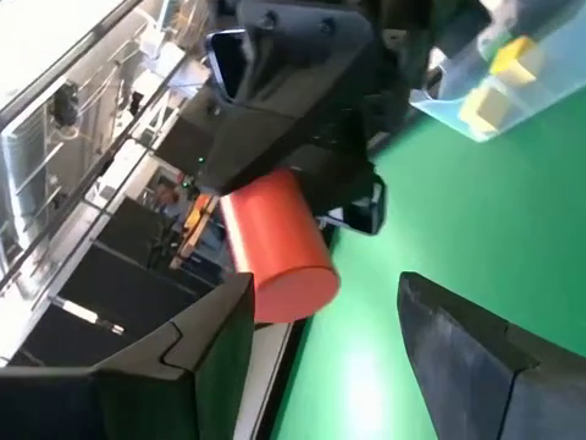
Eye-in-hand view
Suppose a radar at the camera lens pinged once. Would the echo off the yellow cube at (486, 104) arrive after the echo off the smooth orange cylinder at (277, 245)? yes
If the photo were rotated 180 degrees, would the smooth orange cylinder at (277, 245) be to the left or right of the yellow cube at (486, 104)? right
Taking the top-left corner as the origin, which would have the maximum y pixel coordinate, the smooth orange cylinder at (277, 245) or the yellow cube at (486, 104)? the smooth orange cylinder
Which would a tape measure from the camera show a bigger reading for, the smooth orange cylinder at (277, 245) or the yellow cube at (486, 104)? the yellow cube
If the gripper moved right, as seen from its wrist camera, would that carry it toward the yellow cube at (486, 104)? yes
If the image were displayed upside down on a monitor, which of the smooth orange cylinder at (277, 245) or the yellow cube at (486, 104) would a viewer see further down the screen? the yellow cube
